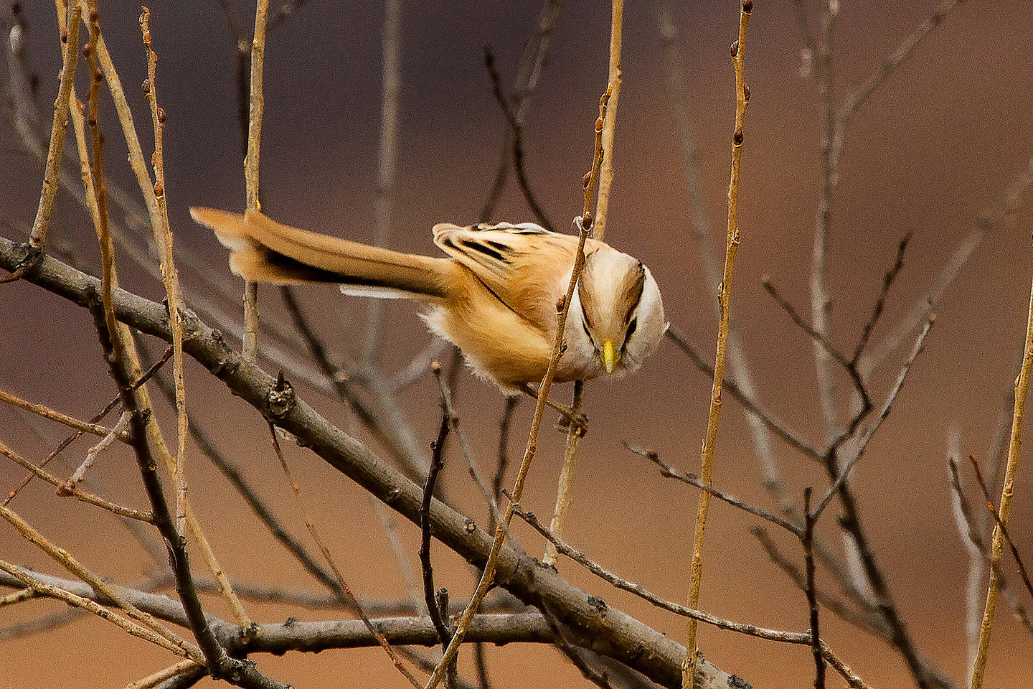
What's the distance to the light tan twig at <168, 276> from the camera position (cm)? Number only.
43.9
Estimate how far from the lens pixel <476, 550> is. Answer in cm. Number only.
48.2
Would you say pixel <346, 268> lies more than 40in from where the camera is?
no
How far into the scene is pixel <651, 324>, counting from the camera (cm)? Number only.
65.6
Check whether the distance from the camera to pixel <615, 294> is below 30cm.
no
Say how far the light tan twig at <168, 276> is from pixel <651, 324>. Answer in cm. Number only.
27.7
